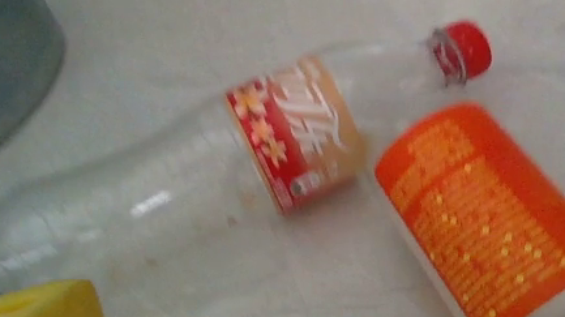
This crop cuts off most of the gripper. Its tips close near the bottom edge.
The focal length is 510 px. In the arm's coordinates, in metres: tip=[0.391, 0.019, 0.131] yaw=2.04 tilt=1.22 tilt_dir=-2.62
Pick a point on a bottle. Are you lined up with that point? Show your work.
Bottle: pixel (268, 145)
Where the gripper would land, going straight down: below the picture
Gap right in the picture ≈ -0.044 m
Gap up in the picture ≈ 0.096 m
Picture right, in the arm's axes = (cos(yaw), sin(yaw)) = (cos(2.04), sin(2.04)) = (-0.452, 0.892)
Picture up, in the arm's axes = (-sin(yaw), cos(yaw)) = (-0.892, -0.452)
Move = gap right × picture right + gap up × picture up = -0.044 × (-0.452, 0.892) + 0.096 × (-0.892, -0.452) = (-0.066, -0.083) m
New position = tip + move = (0.391, 0.019) + (-0.066, -0.083) = (0.325, -0.064) m
Length of the move = √((-0.066)² + (-0.083)²) = 0.106 m
Lined up (within 0.02 m)? 0.106 ≥ 0.02, so no
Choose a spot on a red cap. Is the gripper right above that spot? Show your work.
Red cap: pixel (467, 37)
Where the gripper would land, going straight down: below the picture
Gap right in the picture ≈ 0.047 m
Gap up in the picture ≈ 0.162 m
Picture right, in the arm's axes = (cos(yaw), sin(yaw)) = (cos(2.04), sin(2.04)) = (-0.452, 0.892)
Picture up, in the arm's axes = (-sin(yaw), cos(yaw)) = (-0.892, -0.452)
Move = gap right × picture right + gap up × picture up = 0.047 × (-0.452, 0.892) + 0.162 × (-0.892, -0.452) = (-0.166, -0.031) m
New position = tip + move = (0.391, 0.019) + (-0.166, -0.031) = (0.225, -0.012) m
Length of the move = √((-0.166)² + (-0.031)²) = 0.169 m
Lined up (within 0.02 m)? 0.169 ≥ 0.02, so no
